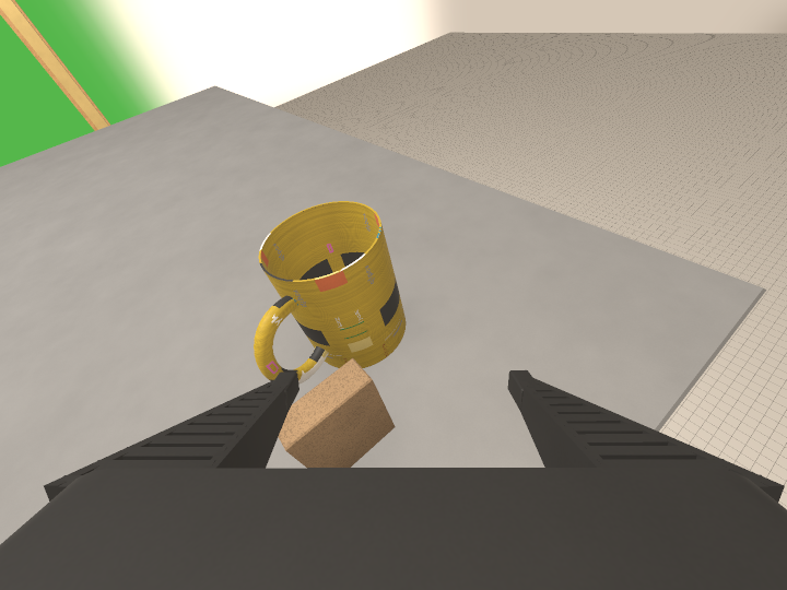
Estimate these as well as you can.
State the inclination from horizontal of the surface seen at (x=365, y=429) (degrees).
90°

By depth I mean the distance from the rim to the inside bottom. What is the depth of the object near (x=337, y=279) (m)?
0.090 m

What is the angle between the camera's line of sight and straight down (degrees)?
44°

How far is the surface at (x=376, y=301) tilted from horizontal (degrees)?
90°

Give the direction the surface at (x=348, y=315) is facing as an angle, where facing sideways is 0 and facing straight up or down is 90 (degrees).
0°

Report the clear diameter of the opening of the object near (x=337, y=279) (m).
0.074 m

